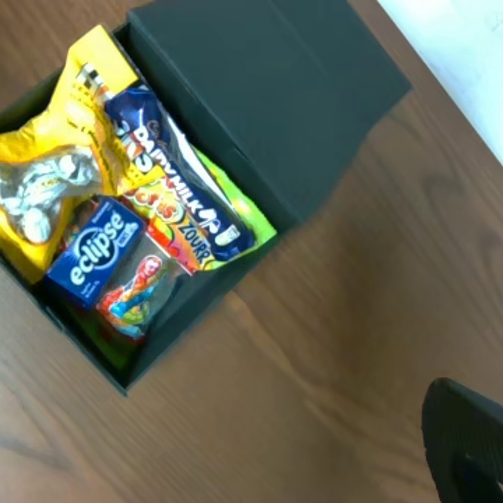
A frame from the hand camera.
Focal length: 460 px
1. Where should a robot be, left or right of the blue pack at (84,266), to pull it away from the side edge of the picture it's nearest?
right
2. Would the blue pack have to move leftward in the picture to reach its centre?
no
